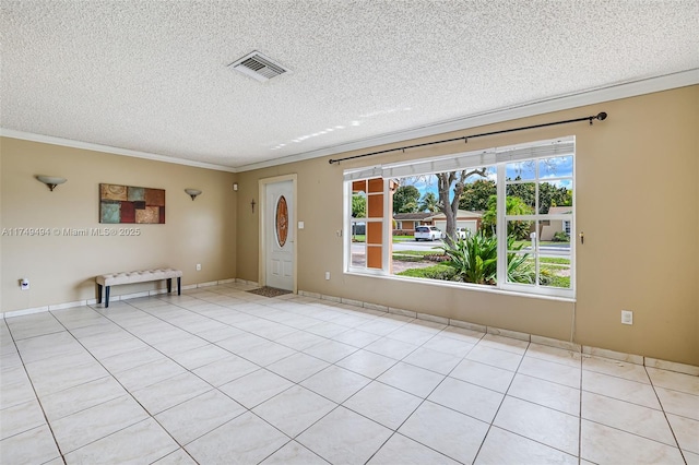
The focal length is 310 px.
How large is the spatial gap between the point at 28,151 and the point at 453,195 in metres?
6.01

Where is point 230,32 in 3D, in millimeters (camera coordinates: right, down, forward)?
(-788, -1333, 2031)

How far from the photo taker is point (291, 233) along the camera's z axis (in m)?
5.80

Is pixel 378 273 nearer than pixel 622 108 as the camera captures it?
No

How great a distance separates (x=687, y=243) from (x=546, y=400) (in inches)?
72.3

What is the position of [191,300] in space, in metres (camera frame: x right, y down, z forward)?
(-2.62, 1.13, 5.06)

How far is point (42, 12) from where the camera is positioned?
1838 millimetres

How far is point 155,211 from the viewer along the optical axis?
5484 mm

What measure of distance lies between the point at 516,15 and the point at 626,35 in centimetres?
86

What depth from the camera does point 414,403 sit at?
2.13 metres

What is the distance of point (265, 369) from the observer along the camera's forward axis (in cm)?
263

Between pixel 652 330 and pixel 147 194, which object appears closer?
pixel 652 330

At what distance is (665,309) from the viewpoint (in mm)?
2637

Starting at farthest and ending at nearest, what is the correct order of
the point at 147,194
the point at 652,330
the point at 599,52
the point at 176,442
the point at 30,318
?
the point at 147,194, the point at 30,318, the point at 652,330, the point at 599,52, the point at 176,442

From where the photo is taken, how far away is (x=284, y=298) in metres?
5.22

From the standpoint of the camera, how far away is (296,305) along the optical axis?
4.80 metres

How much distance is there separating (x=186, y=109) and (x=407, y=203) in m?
3.15

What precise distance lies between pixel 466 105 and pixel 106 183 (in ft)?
17.9

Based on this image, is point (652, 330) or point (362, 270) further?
point (362, 270)

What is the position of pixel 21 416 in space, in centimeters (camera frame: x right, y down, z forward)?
(-211, 118, 196)

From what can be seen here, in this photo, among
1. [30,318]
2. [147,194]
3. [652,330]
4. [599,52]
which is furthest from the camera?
[147,194]

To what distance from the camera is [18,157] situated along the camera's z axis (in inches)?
164

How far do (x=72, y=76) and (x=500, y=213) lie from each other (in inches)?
172
